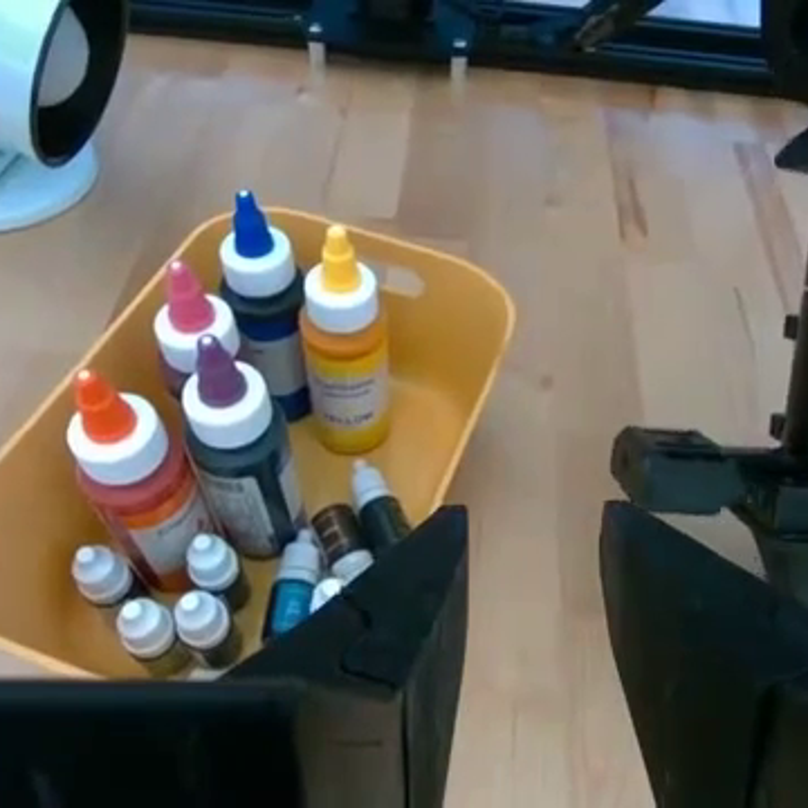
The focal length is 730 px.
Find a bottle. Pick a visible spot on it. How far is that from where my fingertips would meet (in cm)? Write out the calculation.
Where the fingertips would meet: at (542, 538), depth ≈ 11.0 cm
Bottle: at (342, 324), depth ≈ 27.8 cm
Ahead = object depth − fingertip depth = 27.8 − 11.0 = 16.8 cm
Right of the fingertips ≈ -6.1 cm
Down from the fingertips ≈ -5.2 cm
Straight-line distance = √(ahead² + right² + down²) = √(16.8² + (-6.1)² + (-5.2)²) = 18.6 cm
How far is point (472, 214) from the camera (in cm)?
45.9
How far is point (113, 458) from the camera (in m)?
0.224
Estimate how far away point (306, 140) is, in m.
0.491
